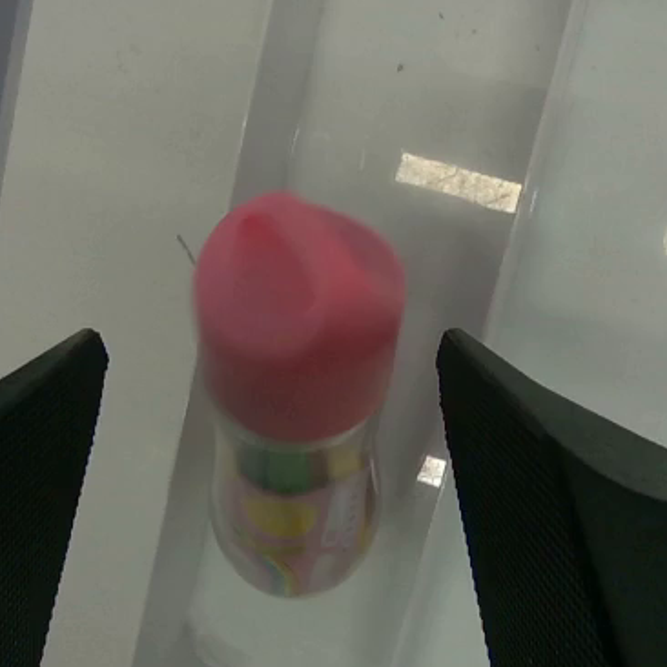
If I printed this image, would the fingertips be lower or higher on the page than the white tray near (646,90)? Lower
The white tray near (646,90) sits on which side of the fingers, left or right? Right
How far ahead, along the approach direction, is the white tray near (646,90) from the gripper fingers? Approx. 85 mm
